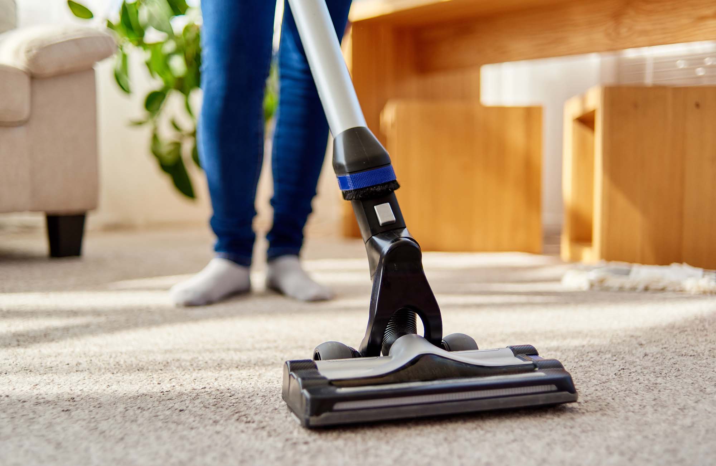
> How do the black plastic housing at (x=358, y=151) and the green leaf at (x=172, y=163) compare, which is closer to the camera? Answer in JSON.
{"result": "black plastic housing"}
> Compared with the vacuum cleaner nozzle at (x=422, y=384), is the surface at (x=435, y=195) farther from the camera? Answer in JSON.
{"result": true}
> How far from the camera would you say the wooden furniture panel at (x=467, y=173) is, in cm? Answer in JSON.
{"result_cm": 182.4}
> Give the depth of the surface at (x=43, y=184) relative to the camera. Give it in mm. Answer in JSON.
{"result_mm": 1589}
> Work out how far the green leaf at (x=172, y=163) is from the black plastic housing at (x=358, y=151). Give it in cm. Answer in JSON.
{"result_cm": 126.8}
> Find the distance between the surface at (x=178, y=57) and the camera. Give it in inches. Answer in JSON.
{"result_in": 80.1}
